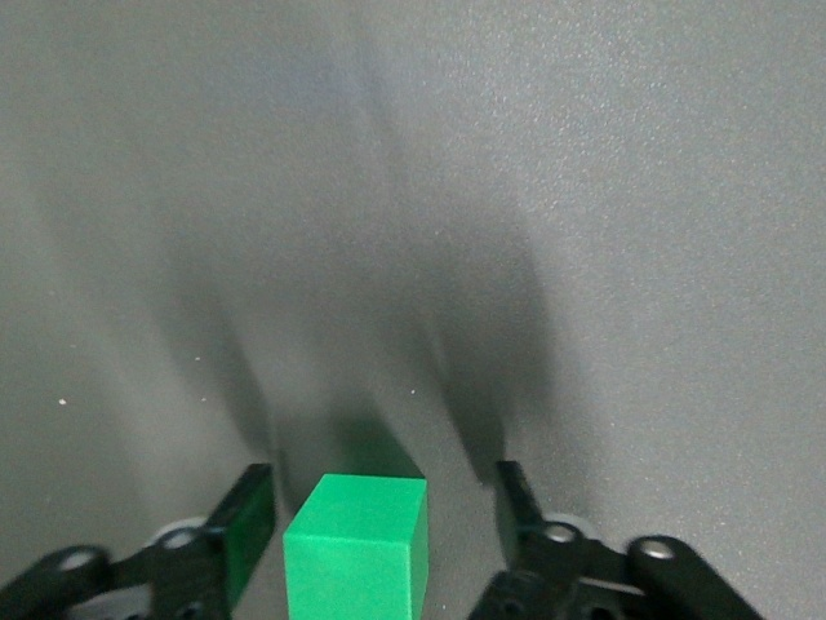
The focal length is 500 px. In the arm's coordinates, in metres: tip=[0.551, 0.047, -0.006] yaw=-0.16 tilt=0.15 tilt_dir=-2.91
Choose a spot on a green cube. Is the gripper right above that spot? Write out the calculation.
Green cube: at (355, 553)
Going straight down, the gripper lands at: (385, 504)
Offset right in the image ≈ -0.001 m
Offset up in the image ≈ 0.006 m (as if seen from straight overhead; perspective puts the point's pixel below the landing spot)
Image right, in the arm's axes = (cos(yaw), sin(yaw)) = (cos(-0.16), sin(-0.16)) = (0.987, -0.159)
Image up, in the arm's axes = (-sin(yaw), cos(yaw)) = (0.159, 0.987)
Move = offset right × image right + offset up × image up = -0.001 × (0.987, -0.159) + 0.006 × (0.159, 0.987) = (0.000, 0.006) m
Goal = tip + move = (0.551, 0.047) + (0.000, 0.006) = (0.551, 0.053) m
Distance to move = √(0.000² + 0.006²) = 0.006 m
Lined up (within 0.02 m)? 0.006 < 0.02, so yes
